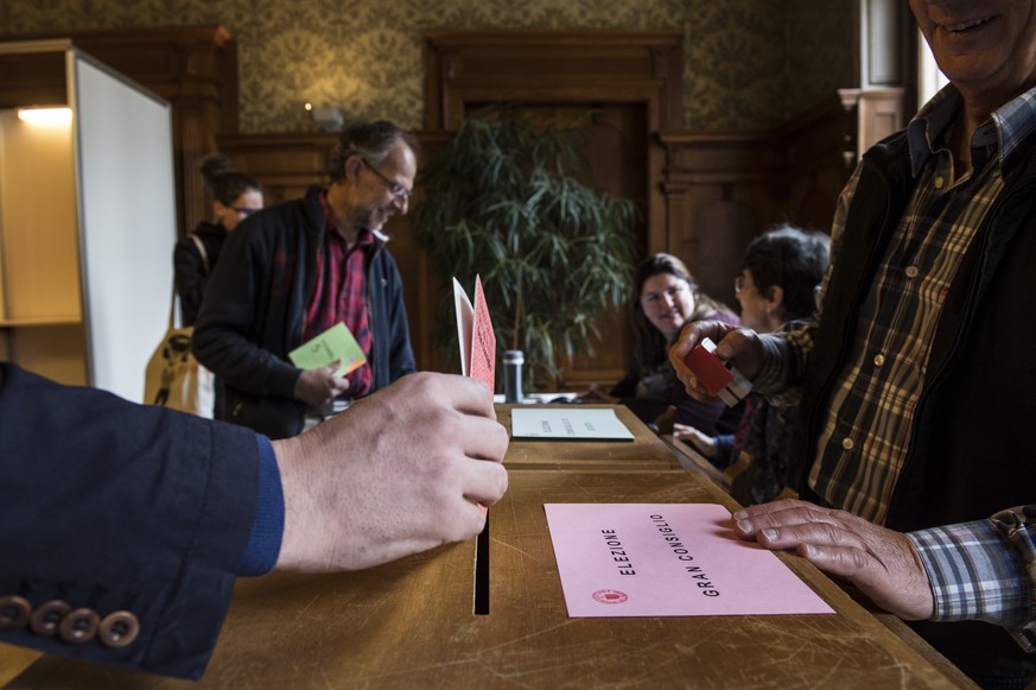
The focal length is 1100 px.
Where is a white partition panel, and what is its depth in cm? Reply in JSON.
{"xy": [122, 222], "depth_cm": 434.9}
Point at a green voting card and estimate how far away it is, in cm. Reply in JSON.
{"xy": [329, 350], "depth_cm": 247.0}
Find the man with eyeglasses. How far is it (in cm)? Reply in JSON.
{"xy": [312, 290], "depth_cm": 260.9}
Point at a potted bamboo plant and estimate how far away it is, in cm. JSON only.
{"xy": [525, 238], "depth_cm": 491.2}
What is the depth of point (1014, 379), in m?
1.511
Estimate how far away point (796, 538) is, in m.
1.358
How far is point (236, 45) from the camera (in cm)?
528.0
